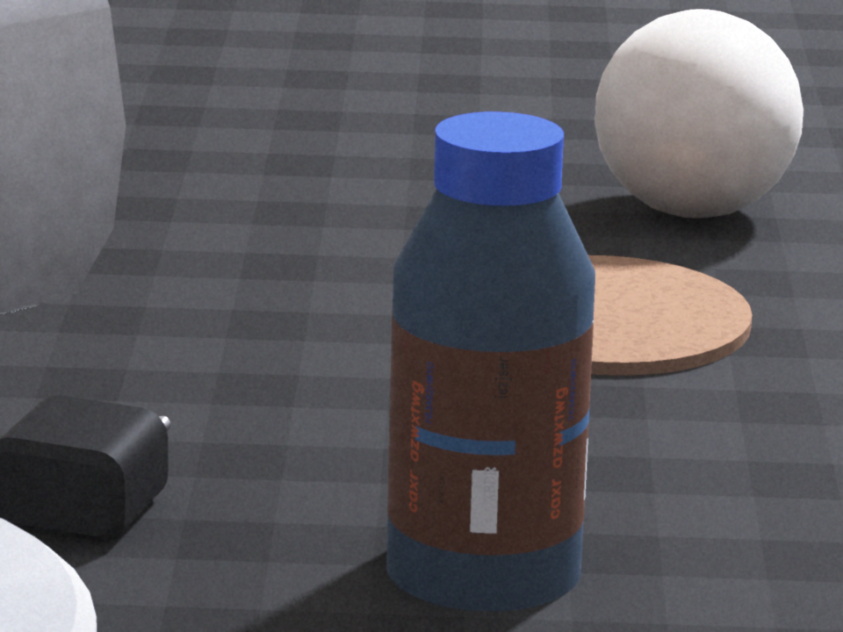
Operator: Estimate the camera's range to the ball.
Robot: 0.979 m
Operator: The bottle — how wide is it in reality?
Robot: 0.048 m
Operator: How long is the bottle?
Robot: 0.119 m
Operator: Do you know how wide the ball is?
Robot: 0.065 m
